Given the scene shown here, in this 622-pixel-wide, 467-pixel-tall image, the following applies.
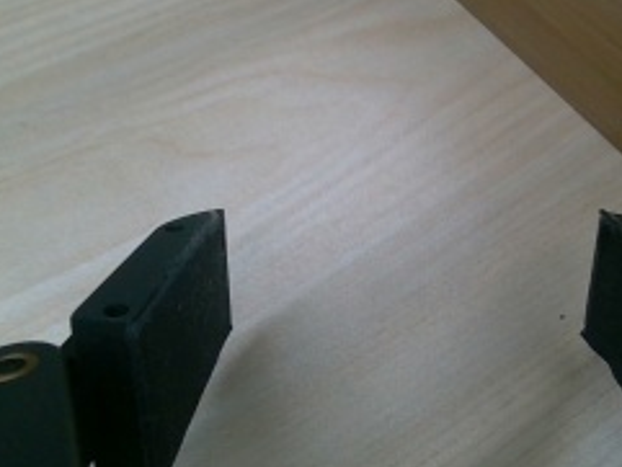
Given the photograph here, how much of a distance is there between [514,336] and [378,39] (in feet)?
0.287

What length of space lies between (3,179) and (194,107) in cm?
4.7

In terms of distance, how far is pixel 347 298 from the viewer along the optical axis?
0.383ft

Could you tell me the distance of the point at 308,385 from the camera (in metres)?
0.109

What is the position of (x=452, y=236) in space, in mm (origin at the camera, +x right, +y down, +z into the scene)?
(31, 1, 121)

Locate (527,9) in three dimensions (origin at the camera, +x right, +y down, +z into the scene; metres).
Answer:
(0.054, -0.056, 0.133)

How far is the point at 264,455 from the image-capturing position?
0.104 meters

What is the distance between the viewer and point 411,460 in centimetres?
10.1

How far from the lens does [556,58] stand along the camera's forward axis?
132 mm

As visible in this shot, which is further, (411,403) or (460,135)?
(460,135)

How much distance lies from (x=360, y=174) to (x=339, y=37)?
4.6 cm

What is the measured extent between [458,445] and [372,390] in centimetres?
1.8

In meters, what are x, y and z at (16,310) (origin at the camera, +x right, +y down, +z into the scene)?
(-0.060, 0.016, 0.121)

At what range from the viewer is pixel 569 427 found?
0.101 m

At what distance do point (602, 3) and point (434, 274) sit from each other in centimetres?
6.8

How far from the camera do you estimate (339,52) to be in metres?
0.150

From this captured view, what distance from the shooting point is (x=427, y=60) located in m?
0.147

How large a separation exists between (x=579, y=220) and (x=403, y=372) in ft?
0.174

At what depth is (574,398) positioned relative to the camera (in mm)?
103

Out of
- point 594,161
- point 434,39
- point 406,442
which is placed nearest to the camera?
point 406,442

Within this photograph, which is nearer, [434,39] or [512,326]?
[512,326]

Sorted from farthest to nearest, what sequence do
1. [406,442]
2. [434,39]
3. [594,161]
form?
[434,39]
[594,161]
[406,442]

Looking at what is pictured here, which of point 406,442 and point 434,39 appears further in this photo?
point 434,39
